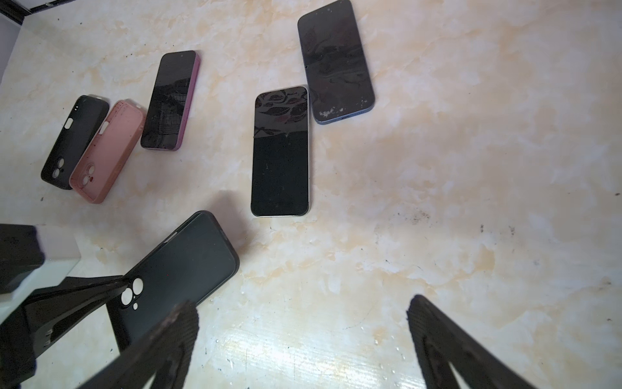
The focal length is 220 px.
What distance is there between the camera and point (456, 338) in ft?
0.22

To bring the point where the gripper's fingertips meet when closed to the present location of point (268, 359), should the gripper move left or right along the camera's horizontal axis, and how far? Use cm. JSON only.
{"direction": "left", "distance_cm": 3.3}

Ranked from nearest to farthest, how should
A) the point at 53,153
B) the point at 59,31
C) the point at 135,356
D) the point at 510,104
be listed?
the point at 135,356
the point at 510,104
the point at 53,153
the point at 59,31

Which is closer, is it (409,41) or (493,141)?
(493,141)

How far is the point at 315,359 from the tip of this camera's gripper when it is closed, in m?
0.16

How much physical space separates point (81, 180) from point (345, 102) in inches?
16.79

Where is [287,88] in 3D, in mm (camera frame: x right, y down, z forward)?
(-18, -117, 283)

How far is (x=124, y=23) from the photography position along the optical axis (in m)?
0.41

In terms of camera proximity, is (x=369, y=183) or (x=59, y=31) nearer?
(x=369, y=183)

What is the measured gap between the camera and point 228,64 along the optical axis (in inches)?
12.49

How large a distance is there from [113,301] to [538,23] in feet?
1.69

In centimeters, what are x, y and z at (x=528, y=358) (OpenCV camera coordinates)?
(17.7, 12.7, 17.0)

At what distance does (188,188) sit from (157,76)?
0.18 m

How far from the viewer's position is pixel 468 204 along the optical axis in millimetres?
201

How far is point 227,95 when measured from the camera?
30.7 cm

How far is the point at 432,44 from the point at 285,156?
20.1 cm

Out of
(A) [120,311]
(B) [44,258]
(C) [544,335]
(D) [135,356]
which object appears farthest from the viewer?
(A) [120,311]

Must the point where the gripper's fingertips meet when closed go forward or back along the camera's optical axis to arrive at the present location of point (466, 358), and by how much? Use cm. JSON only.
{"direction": "back", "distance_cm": 3.1}

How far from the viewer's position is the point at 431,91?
0.756 ft

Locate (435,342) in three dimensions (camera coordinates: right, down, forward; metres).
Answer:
(0.048, 0.052, 0.077)

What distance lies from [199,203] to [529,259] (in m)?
0.34

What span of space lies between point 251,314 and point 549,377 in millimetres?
251

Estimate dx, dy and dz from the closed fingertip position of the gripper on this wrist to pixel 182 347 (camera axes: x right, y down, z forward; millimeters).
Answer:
(-45, 8, -11)

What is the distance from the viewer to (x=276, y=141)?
10.33 inches

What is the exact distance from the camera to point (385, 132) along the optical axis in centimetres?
23.6

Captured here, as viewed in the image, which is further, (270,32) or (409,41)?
(270,32)

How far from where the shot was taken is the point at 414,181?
218 mm
